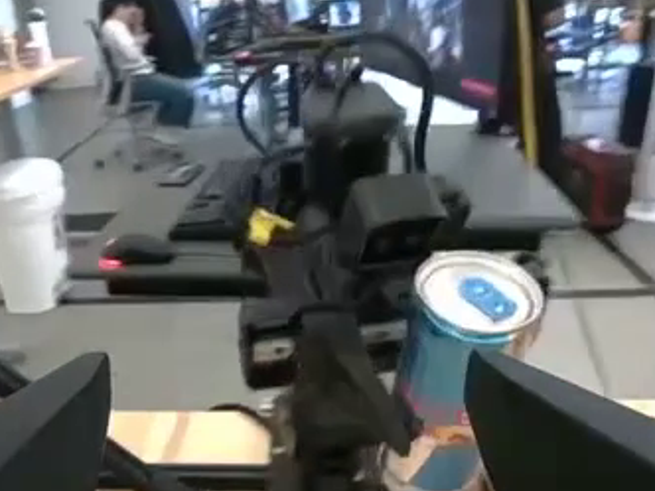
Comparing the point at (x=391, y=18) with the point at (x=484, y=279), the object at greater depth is the point at (x=391, y=18).
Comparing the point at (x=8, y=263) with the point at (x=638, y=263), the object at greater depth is the point at (x=638, y=263).
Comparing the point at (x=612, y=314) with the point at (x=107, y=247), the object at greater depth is the point at (x=612, y=314).
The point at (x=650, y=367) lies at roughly 2.30 m from the camera.
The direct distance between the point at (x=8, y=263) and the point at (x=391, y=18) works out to 2.07 m.
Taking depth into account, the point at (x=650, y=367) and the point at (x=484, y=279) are 2.27 m apart.
